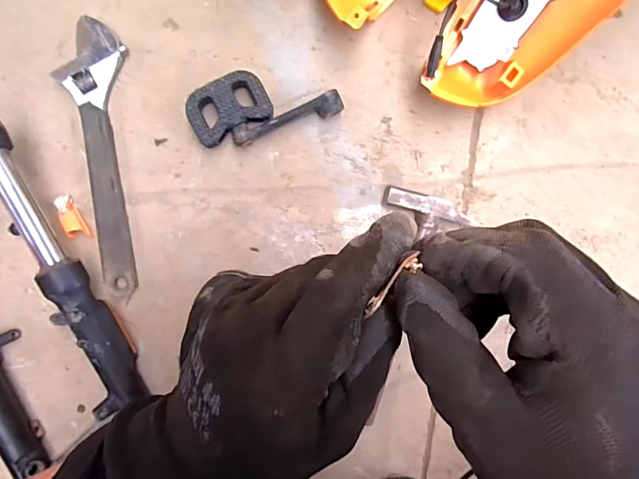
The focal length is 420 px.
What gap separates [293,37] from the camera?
471mm

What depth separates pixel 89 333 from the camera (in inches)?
17.11

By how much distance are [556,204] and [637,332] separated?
43.9cm

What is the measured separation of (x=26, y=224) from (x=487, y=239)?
0.45 m

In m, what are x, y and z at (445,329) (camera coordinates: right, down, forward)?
(0.045, 0.032, 0.150)

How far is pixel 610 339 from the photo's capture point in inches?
4.86

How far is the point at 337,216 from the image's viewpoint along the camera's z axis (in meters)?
0.49

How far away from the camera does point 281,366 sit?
14.4 centimetres

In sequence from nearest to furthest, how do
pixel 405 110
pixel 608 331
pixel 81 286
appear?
pixel 608 331, pixel 81 286, pixel 405 110

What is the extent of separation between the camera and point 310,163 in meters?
0.48

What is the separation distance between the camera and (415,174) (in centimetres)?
49.3

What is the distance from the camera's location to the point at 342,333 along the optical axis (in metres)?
0.15

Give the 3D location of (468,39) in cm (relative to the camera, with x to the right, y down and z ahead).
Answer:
(16.4, -22.1, 46.2)

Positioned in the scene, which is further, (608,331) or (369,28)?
(369,28)

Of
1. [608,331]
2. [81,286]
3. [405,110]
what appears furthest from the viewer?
[405,110]

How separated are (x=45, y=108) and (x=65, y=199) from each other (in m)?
0.10

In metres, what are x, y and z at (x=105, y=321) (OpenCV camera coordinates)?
(-0.228, 0.088, 0.447)

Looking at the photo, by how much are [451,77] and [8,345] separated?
1.924 feet

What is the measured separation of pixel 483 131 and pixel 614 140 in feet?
0.55

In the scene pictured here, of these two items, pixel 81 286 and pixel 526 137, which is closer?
pixel 81 286

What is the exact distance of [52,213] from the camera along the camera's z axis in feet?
1.54

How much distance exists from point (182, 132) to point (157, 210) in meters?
0.09
